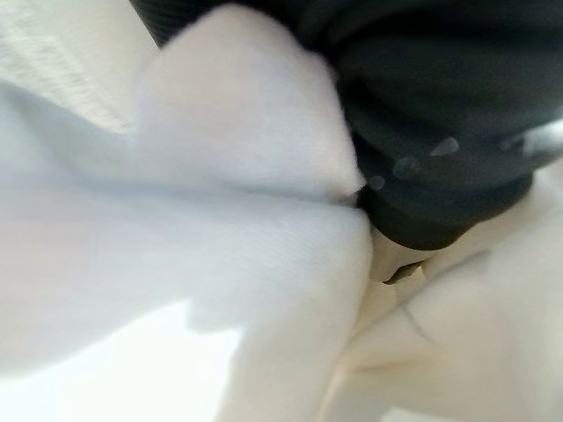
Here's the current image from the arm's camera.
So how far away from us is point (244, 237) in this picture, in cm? 6.2cm
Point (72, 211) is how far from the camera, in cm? 6.0cm
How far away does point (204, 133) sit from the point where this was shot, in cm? 6.2cm
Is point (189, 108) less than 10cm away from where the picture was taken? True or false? true
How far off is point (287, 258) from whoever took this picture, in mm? 64mm
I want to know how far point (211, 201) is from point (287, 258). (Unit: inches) 0.9in
